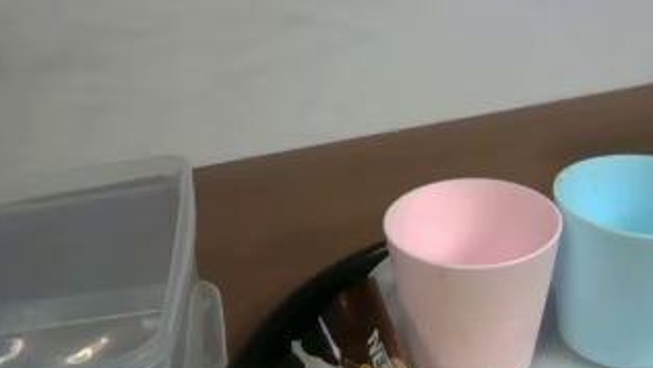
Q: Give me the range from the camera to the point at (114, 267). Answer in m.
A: about 0.406 meters
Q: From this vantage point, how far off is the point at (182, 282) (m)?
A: about 0.266 meters
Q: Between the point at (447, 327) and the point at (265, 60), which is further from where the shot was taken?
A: the point at (265, 60)
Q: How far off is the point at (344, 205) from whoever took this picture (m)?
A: about 0.529 meters
